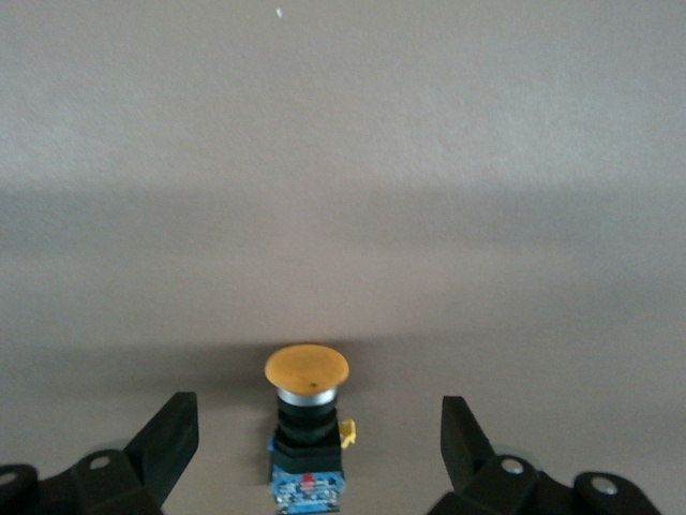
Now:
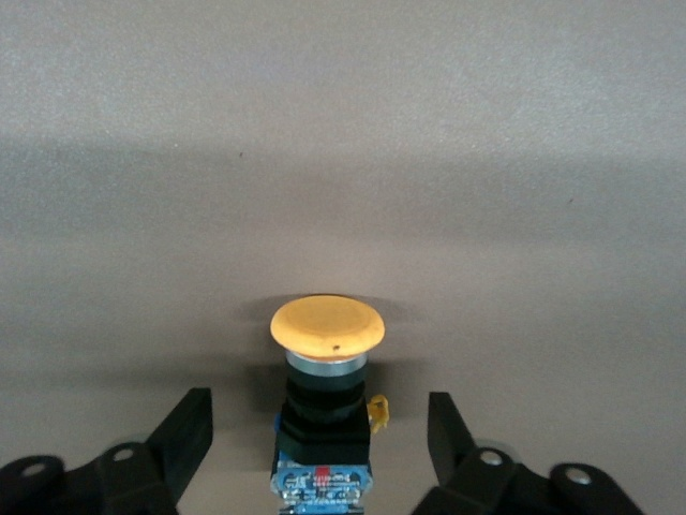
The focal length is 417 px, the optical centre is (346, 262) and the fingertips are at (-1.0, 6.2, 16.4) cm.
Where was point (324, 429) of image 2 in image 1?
[307, 446]
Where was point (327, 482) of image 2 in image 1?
[311, 486]
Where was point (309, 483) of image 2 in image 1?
[297, 488]
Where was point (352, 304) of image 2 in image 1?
[325, 351]
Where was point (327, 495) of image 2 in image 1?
[311, 497]
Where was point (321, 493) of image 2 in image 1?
[306, 495]
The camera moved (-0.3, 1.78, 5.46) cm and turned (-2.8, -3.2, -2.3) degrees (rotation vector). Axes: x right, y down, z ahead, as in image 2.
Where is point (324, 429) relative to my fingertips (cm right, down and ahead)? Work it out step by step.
Same point in image 1: (307, 446)
Lens distortion: small
Without the rotation = (307, 446) rotated by (2.8, 3.2, 2.3) degrees = (324, 420)
Parallax in y = 420 − 429 = -9 px, too small to triangulate
Depth by eye ≈ 14.1 cm
Right of the camera = (x − centre x) × depth / focal length = (324 − 346) × 14.1 / 417 = -0.7 cm
Down from the camera = (y − centre y) × depth / focal length = (429 − 262) × 14.1 / 417 = 5.6 cm
From the fingertips = (right, down, depth) − fingertips = (-0.7, 5.6, 14.1) − (-1.0, 6.2, 16.4) = (0.3, -0.6, -2.3) cm
If I closed now, would that point be between the fingertips? yes
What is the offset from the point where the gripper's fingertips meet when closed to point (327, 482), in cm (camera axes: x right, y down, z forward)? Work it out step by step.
Same point in image 1: (311, 486)
Lens distortion: small
Without the rotation = (311, 486) rotated by (2.8, 3.2, 2.3) degrees = (327, 459)
Parallax in y = 459 − 482 = -23 px
Pixels from centre = 459 − 262 = 197 px
Depth = (focal length × move down − pixels from centre × move ahead) / parallax = (417 × 1.78 − 197 × 5.46) / (-23) = (742.26 − 1075.62) / (-23) = -333.36 / (-23) = 14.5 cm
Right of the camera = (x − centre x) × depth / focal length = (327 − 346) × 14.5 / 417 = -0.7 cm
Down from the camera = (y − centre y) × depth / focal length = (482 − 262) × 14.5 / 417 = 7.6 cm
From the fingertips = (right, down, depth) − fingertips = (-0.7, 7.6, 14.5) − (-1.0, 6.2, 16.4) = (0.3, 1.4, -1.9) cm
If I closed now, would that point be between the fingertips? maybe
